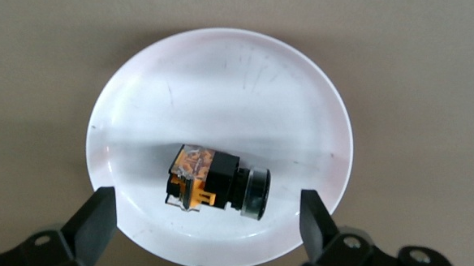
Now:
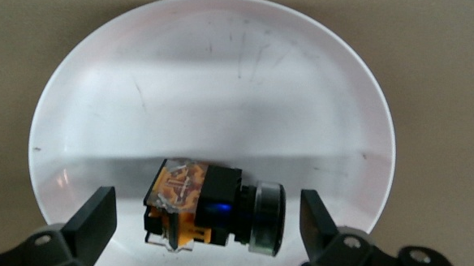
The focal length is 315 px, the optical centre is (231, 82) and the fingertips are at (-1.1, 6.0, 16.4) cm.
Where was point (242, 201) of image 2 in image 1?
[239, 177]
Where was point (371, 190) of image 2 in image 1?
[334, 182]
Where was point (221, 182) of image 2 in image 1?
[224, 164]
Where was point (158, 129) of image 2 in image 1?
[180, 121]
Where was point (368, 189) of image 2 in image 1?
[333, 181]
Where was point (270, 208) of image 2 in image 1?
[259, 184]
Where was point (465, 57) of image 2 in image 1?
[410, 85]
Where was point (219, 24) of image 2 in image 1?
[233, 49]
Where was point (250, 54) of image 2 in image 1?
[253, 72]
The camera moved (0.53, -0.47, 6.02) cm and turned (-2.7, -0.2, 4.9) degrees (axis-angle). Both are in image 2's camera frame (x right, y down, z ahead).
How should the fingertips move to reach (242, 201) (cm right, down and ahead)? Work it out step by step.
Same point in image 1: (239, 177)
Lens distortion: small
Corrected for the turn = (239, 177) rotated by (2.7, 0.2, -4.9) degrees = (247, 160)
Shift in y = 160 − 201 = -41 px
Pixels from centre = 160 − 82 = 78 px
Depth = (focal length × move down − pixels from centre × move ahead) ÷ shift = (315 × (-0.47) − 78 × 6.02) ÷ (-41) = (-148.05 − 469.56) ÷ (-41) = -617.61 ÷ (-41) = 15.1 cm
Right of the camera = (x − centre x) × depth ÷ focal length = (242 − 231) × 15.1 ÷ 315 = 0.5 cm
Down from the camera = (y − centre y) × depth ÷ focal length = (201 − 82) × 15.1 ÷ 315 = 5.7 cm
Offset = (right, down, depth) − fingertips = (0.5, 5.7, 15.1) − (-1.1, 6.0, 16.4) = (1.6, -0.3, -1.3) cm
Would closing now pinch that exact spot? yes
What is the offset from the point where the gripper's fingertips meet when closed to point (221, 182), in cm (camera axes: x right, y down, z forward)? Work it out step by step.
Same point in image 1: (224, 164)
Lens distortion: small
Corrected for the turn = (224, 164) rotated by (2.7, 0.2, -4.9) degrees = (231, 149)
Shift in y = 149 − 182 = -33 px
Pixels from centre = 149 − 82 = 67 px
Depth = (focal length × move down − pixels from centre × move ahead) ÷ shift = (315 × (-0.47) − 67 × 6.02) ÷ (-33) = (-148.05 − 403.34) ÷ (-33) = -551.39 ÷ (-33) = 16.7 cm
Right of the camera = (x − centre x) × depth ÷ focal length = (221 − 231) × 16.7 ÷ 315 = -0.5 cm
Down from the camera = (y − centre y) × depth ÷ focal length = (182 − 82) × 16.7 ÷ 315 = 5.3 cm
Offset = (right, down, depth) − fingertips = (-0.5, 5.3, 16.7) − (-1.1, 6.0, 16.4) = (0.6, -0.7, 0.3) cm
Would closing now pinch that exact spot? yes
